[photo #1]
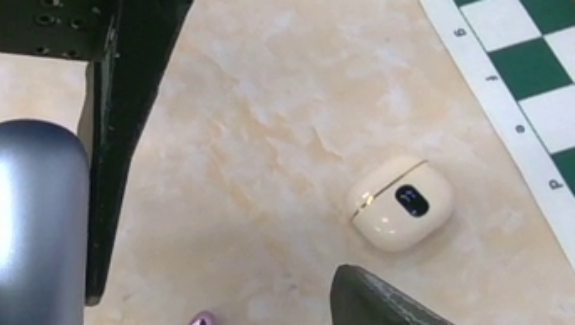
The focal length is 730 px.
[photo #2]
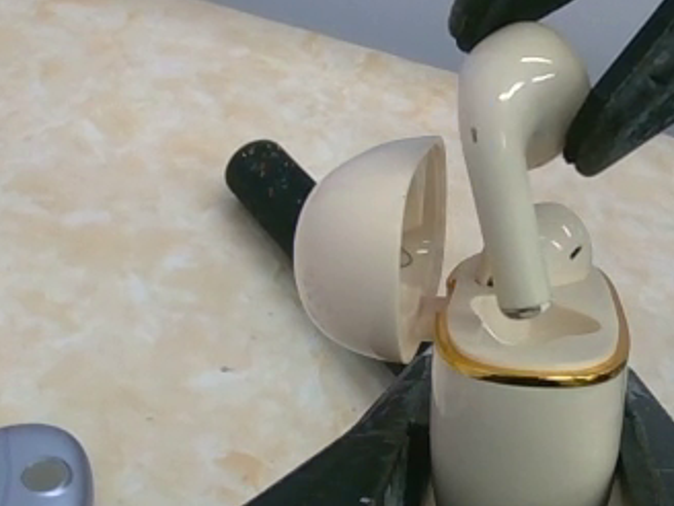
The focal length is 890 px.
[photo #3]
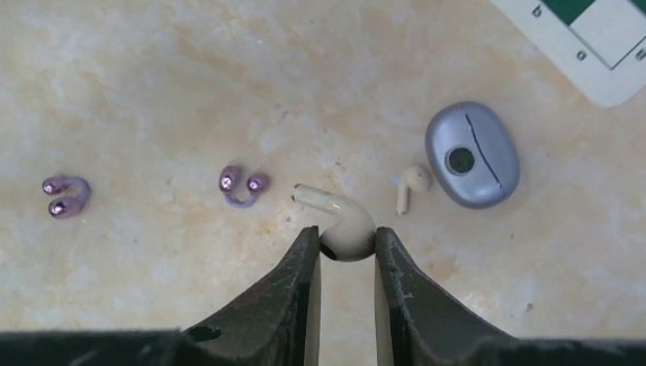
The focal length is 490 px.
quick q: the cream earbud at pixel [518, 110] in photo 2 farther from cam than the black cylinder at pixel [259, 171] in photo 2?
no
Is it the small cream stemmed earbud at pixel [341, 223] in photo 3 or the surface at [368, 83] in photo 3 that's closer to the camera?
the small cream stemmed earbud at pixel [341, 223] in photo 3
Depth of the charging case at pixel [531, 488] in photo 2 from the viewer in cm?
9.3 cm
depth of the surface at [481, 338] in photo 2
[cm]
9.4 cm
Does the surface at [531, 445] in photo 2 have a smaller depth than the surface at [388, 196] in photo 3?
yes
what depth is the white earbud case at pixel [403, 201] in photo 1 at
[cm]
39.1 cm
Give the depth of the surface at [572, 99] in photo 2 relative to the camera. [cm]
9.2 cm
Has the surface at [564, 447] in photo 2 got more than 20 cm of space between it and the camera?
no
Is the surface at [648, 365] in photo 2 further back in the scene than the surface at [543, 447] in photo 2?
yes
